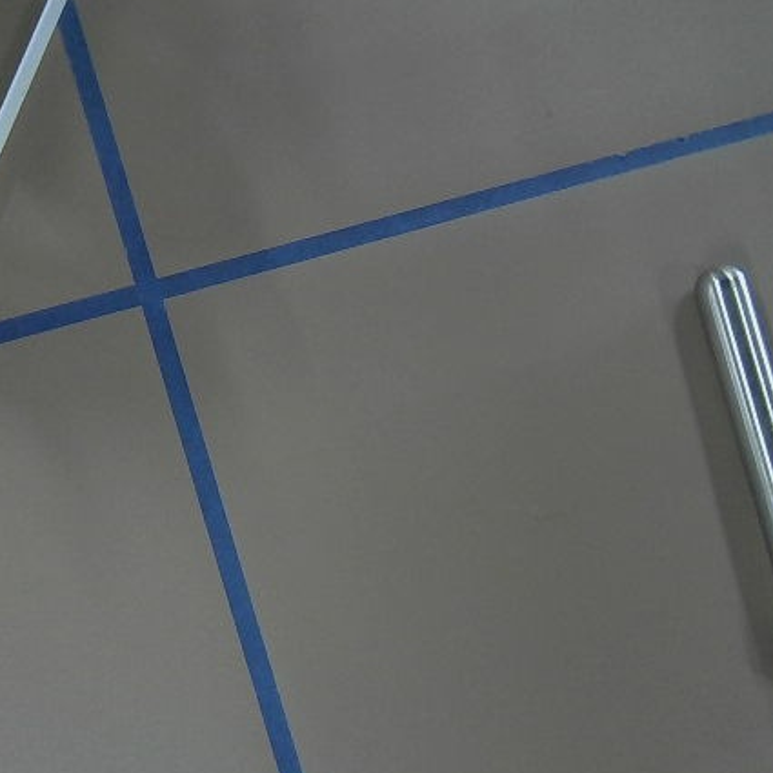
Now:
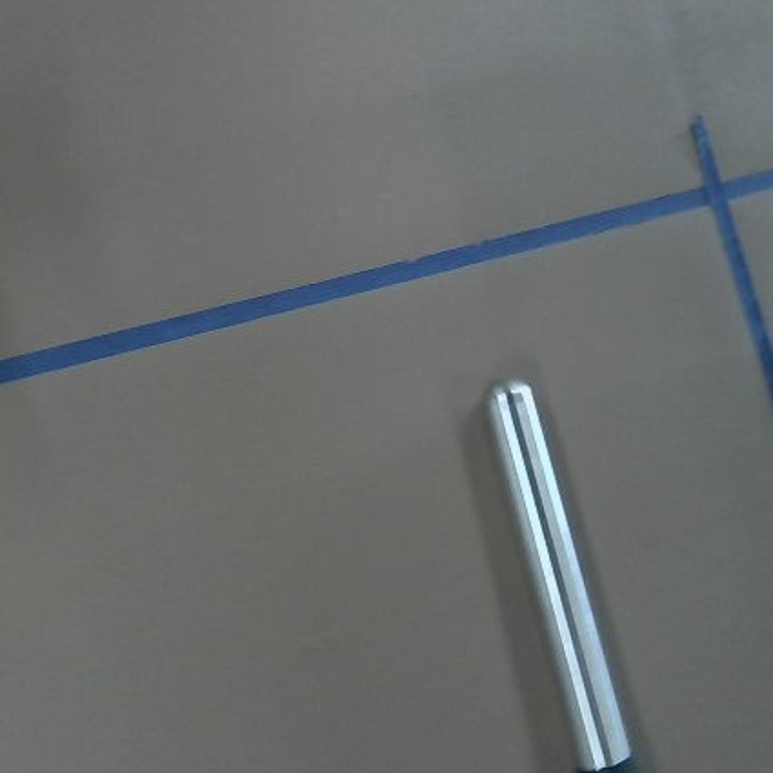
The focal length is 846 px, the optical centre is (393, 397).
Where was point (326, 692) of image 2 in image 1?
[550, 557]
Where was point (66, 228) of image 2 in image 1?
[307, 130]
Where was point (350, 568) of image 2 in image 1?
[569, 444]
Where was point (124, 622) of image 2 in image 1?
[369, 489]
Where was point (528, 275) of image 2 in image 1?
[736, 165]
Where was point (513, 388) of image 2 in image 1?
[728, 273]
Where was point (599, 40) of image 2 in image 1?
out of view
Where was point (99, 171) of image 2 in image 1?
[334, 77]
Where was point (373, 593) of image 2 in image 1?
[592, 468]
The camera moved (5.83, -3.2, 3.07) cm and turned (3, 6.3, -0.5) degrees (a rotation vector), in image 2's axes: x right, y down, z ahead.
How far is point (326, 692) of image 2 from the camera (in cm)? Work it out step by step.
Match in image 1: (550, 557)
Lens distortion: small
Without the rotation = (550, 557) rotated by (-3, -6.3, 0.5) degrees = (455, 602)
Parallax in x = 455 − 326 = 129 px
Pixels from centre = 455 − 393 = 62 px
Depth = (focal length × move right − pixels from centre × move ahead) / parallax = (846 × 5.83 − 62 × 3.07) / 129 = (4932.18 − 190.34) / 129 = 4741.84 / 129 = 36.8 cm
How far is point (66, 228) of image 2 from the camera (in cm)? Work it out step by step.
Match in image 1: (307, 130)
Lens distortion: small
Without the rotation = (307, 130) rotated by (-3, -6.3, 0.5) degrees = (216, 173)
Parallax in x = 216 − 66 = 150 px
Pixels from centre = 216 − 393 = -177 px
Depth = (focal length × move right − pixels from centre × move ahead) / parallax = (846 × 5.83 − (-177) × 3.07) / 150 = (4932.18 − (-543.39)) / 150 = 5475.57 / 150 = 36.5 cm
